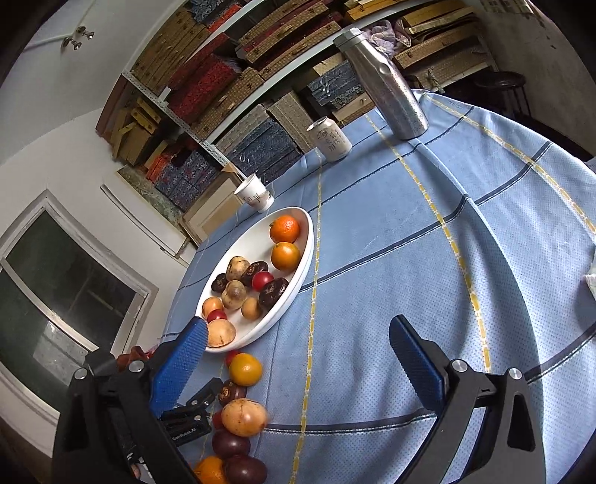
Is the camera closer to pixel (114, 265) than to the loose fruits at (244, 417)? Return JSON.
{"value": false}
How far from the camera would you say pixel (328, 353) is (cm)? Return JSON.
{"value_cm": 19.5}
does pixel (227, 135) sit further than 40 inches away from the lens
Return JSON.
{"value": true}
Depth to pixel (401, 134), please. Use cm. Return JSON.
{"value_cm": 32.7}
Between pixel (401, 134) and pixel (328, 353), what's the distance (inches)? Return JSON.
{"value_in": 14.0}
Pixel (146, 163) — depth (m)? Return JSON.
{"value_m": 1.413}
